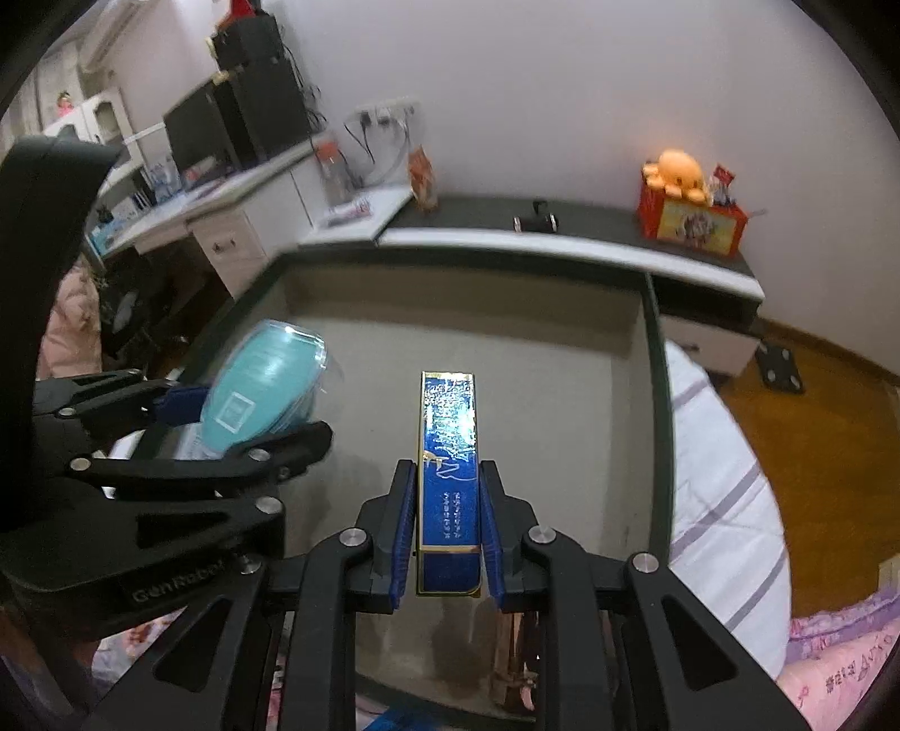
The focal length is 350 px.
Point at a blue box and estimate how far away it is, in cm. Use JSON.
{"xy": [448, 539], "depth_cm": 9.6}
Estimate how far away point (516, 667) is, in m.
0.087
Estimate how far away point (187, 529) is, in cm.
6.3
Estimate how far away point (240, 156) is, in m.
0.812
